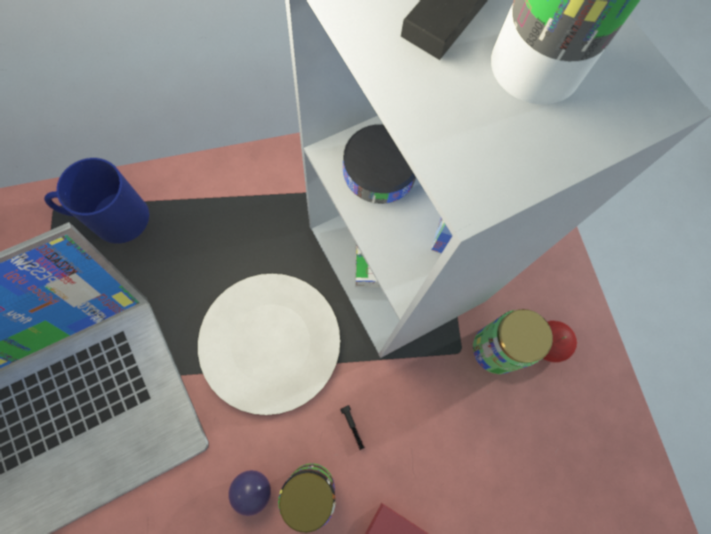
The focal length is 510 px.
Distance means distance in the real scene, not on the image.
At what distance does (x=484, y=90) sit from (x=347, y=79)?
8.72 inches

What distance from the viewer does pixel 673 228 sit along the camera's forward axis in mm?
1882

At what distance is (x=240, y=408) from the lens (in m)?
0.729

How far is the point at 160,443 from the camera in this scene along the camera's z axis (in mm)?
716

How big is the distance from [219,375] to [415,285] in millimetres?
359

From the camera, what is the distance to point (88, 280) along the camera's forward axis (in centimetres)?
66.9

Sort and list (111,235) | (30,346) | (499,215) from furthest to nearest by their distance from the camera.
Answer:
1. (111,235)
2. (30,346)
3. (499,215)

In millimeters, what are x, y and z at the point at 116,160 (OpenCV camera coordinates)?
(-584, -260, 1247)

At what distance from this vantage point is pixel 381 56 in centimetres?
33.1

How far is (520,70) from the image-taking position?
30.6cm

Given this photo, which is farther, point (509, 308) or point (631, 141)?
point (509, 308)

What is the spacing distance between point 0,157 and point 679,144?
2242 millimetres

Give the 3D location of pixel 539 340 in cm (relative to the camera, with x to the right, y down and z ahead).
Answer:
(24.1, 9.6, 66.7)

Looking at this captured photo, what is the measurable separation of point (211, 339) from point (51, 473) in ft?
0.896

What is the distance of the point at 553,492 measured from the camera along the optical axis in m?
0.731

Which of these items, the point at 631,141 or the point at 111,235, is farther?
the point at 111,235

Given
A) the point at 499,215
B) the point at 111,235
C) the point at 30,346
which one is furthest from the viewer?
the point at 111,235

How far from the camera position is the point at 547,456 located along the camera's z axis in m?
0.746

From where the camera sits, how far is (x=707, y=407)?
1.689 meters

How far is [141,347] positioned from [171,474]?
18.6cm

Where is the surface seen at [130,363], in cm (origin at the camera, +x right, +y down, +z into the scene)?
(-33.0, 14.1, 74.6)

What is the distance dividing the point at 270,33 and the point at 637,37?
2.571ft
